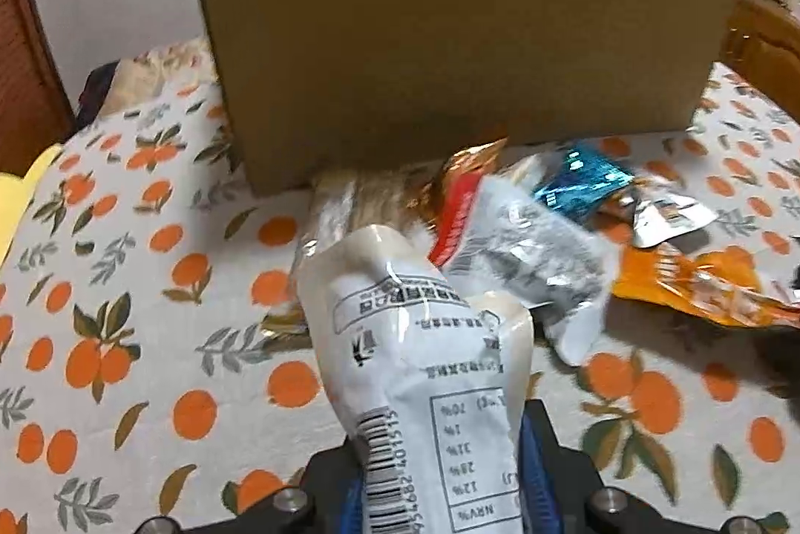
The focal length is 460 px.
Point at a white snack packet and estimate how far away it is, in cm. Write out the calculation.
Pixel: (498, 239)
Opposite edges: (442, 212), (605, 313)
Span in pixels = sqrt((605 - 442)^2 + (313 - 212)^2) = 192 px
Actual span ≈ 8.4 cm
Depth = focal length * actual span / span in pixels = 460 * 8.4 / 192 = 20.1 cm
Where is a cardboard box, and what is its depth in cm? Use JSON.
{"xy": [366, 38], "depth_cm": 17.6}
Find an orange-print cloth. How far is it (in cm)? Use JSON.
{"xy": [127, 393], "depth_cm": 15.2}
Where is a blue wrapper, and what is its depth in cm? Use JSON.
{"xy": [585, 178], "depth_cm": 21.8}
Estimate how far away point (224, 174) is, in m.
0.239
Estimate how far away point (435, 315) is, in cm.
8.7
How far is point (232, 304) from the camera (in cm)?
18.3
